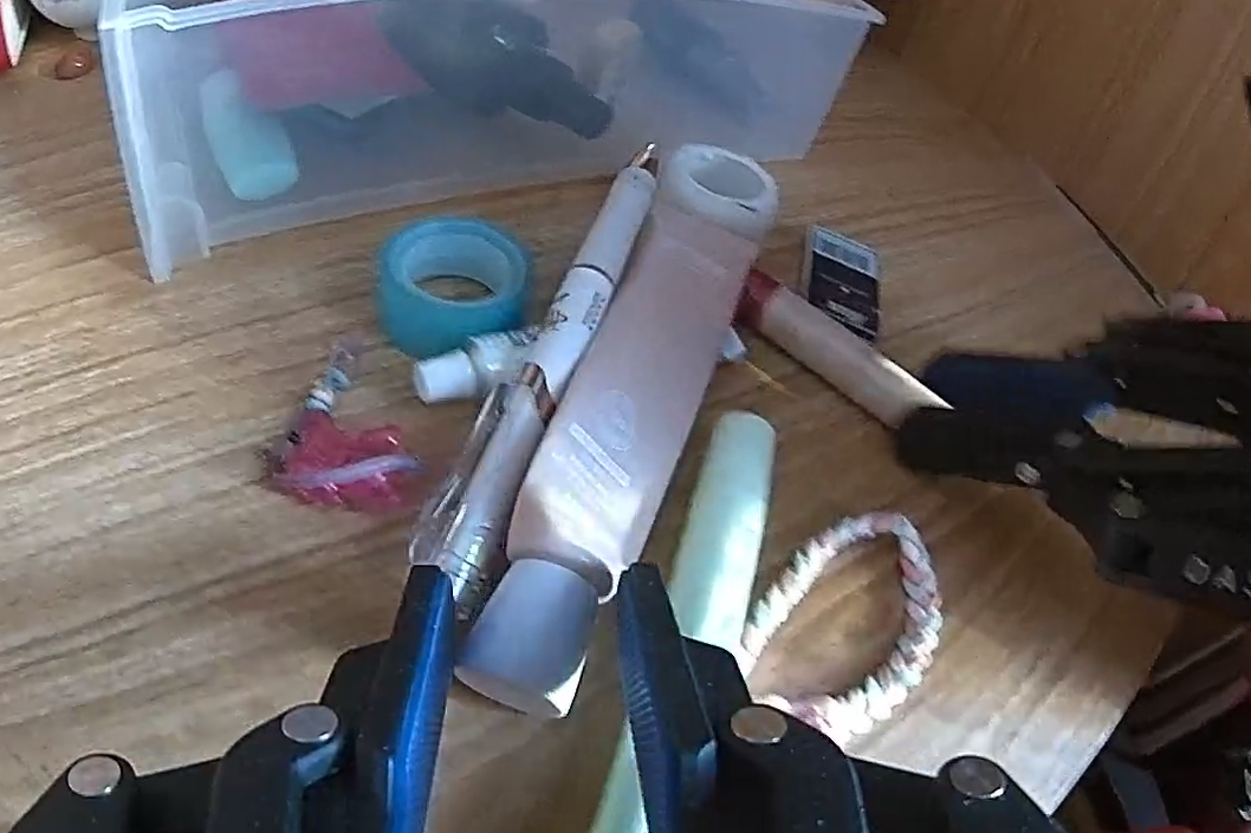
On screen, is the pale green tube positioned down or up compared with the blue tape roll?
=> Down
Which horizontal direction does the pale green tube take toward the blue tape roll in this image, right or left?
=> Left
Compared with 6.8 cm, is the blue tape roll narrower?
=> Yes
